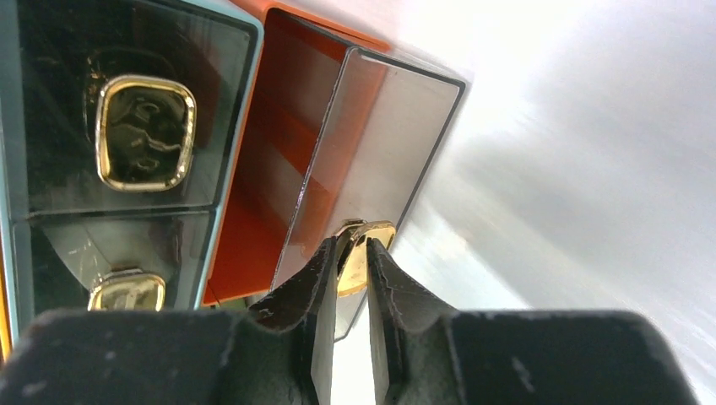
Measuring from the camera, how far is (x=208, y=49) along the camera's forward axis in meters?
0.122

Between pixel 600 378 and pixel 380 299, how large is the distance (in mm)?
61

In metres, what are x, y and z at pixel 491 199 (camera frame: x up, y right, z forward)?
(0.002, 0.058, 0.156)

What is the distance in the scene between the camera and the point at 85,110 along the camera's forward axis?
0.367 feet

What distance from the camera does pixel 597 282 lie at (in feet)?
0.421

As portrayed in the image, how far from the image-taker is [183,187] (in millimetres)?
145

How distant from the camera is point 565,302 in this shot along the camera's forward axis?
0.136m

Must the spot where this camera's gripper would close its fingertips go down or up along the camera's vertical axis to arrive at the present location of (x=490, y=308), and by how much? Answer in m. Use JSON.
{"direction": "down", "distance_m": 0.029}

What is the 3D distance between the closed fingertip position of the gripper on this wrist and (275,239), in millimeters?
139

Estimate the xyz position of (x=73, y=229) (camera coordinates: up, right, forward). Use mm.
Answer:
(-9, -103, 131)

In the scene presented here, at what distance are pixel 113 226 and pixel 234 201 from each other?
164 mm

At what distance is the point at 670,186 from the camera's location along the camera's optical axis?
113 mm

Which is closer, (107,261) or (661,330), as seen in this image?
(661,330)

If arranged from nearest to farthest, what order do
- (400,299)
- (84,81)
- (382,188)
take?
(400,299)
(84,81)
(382,188)

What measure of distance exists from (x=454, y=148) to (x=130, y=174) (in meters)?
0.129

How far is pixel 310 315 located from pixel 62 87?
0.331ft

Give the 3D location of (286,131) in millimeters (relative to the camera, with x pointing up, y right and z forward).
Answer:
(51, -49, 255)

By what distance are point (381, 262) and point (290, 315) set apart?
44mm

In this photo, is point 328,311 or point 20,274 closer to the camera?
point 328,311

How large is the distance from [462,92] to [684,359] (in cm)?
12.3

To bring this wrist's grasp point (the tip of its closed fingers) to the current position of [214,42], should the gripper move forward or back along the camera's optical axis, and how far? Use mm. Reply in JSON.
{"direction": "back", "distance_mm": 28}

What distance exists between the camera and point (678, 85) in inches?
4.33

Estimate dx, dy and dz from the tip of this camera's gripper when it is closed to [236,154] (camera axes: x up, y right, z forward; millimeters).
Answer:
(37, -48, 3)

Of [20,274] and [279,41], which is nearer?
[20,274]

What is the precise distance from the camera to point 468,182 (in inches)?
6.45

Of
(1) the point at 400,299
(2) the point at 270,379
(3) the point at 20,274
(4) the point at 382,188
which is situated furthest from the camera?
(4) the point at 382,188

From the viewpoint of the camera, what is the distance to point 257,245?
26.5cm
